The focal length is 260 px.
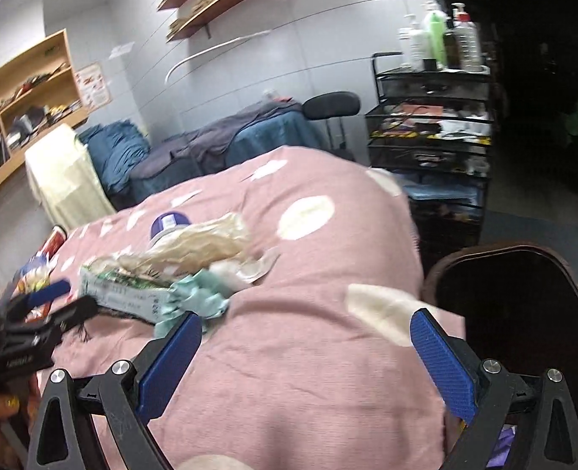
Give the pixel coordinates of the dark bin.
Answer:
(525, 327)

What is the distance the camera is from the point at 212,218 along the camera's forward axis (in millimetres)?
386

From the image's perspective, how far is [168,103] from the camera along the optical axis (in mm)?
2104

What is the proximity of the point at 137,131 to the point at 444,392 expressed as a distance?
9.721ft

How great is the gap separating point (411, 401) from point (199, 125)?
233.2cm

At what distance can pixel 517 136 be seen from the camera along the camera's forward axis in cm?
191.8

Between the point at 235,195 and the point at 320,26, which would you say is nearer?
the point at 235,195

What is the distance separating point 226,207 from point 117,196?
186.0 centimetres

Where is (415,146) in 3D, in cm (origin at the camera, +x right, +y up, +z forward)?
(30.8, 22.1, 56.3)

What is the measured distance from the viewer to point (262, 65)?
133.5 cm

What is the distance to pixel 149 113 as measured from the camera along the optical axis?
7.918ft

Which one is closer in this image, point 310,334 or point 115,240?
point 310,334

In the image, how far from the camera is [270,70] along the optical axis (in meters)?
1.33

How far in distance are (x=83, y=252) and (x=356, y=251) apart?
77.4cm

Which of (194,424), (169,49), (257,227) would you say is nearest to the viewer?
(194,424)

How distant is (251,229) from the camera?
33.6 cm

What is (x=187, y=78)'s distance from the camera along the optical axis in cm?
175.0

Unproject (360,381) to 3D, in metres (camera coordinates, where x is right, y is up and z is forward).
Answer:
(0.042, -0.087, 0.133)
